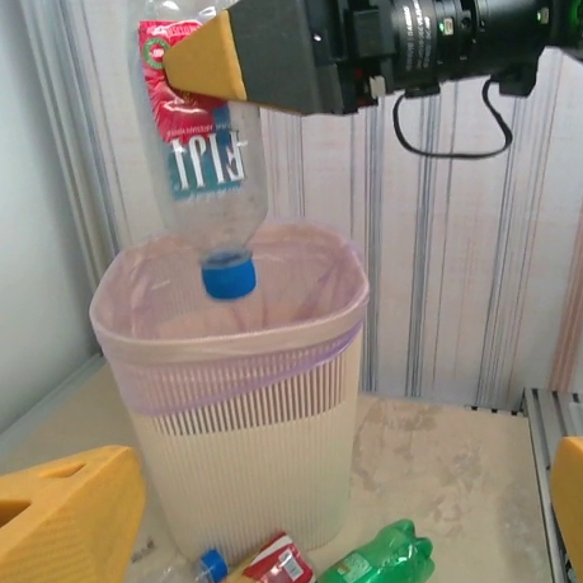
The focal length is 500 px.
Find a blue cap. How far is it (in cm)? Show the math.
Pixel: (229, 272)
Edges: (204, 281), (255, 271)
Apparent span = √((255 − 204)² + (281 − 271)²) = 52 px
True span ≈ 2.9 cm
Depth = focal length × true span / apparent span = 500 × 2.9 / 52 = 27.9 cm
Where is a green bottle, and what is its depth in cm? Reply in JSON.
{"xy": [391, 563], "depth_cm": 46.4}
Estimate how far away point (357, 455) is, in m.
0.665
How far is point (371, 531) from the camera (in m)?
0.560
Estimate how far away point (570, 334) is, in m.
0.733
